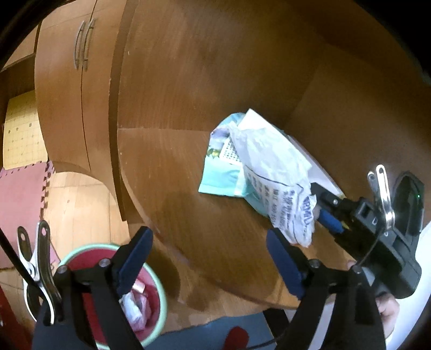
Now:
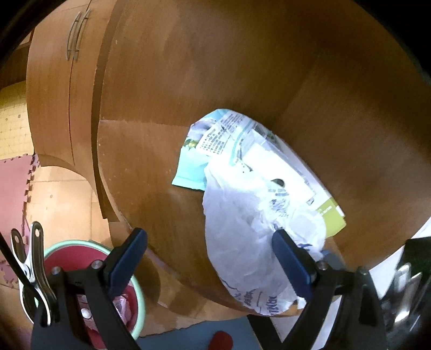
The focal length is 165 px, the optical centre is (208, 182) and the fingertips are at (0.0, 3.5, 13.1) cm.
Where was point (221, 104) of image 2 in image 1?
[235, 106]
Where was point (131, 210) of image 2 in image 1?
[156, 214]
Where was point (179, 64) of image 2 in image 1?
[191, 70]
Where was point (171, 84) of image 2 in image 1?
[185, 90]
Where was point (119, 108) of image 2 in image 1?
[136, 116]
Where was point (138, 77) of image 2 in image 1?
[153, 85]
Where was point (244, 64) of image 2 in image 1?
[253, 65]
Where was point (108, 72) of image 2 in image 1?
[123, 81]
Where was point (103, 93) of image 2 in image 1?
[119, 102]
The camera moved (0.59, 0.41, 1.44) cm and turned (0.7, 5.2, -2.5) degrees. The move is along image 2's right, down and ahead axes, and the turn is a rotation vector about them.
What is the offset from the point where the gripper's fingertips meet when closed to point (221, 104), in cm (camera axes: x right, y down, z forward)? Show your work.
Match in image 1: (235, 106)
Lens distortion: small
With the camera's turn undone = (235, 106) rotated by (-0.7, -5.2, 2.5) degrees = (223, 110)
Shift in y = 110 − 104 = 6 px, too small to triangulate
Estimated depth ≈ 27.1 cm
Right of the camera ≈ 2.3 cm
Down from the camera ≈ -14.0 cm
Offset = (right, down, depth) − fingertips = (2.3, -14.0, 27.1) − (0.0, 3.5, 13.1) = (2.3, -17.5, 14.0) cm
Is that point where the fingertips would close? no
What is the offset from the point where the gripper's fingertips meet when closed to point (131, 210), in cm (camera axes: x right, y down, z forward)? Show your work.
Match in image 1: (156, 214)
Lens distortion: small
With the camera's turn undone = (156, 214) rotated by (-0.7, -5.2, 2.5) degrees = (137, 215)
Shift in x = 137 − 131 = 6 px, too small to triangulate
Estimated depth ≈ 14.0 cm
Right of the camera ≈ -7.2 cm
Down from the camera ≈ 2.6 cm
Offset = (right, down, depth) − fingertips = (-7.2, 2.6, 14.0) − (0.0, 3.5, 13.1) = (-7.2, -0.9, 0.9) cm
Is that point where the fingertips would close? no
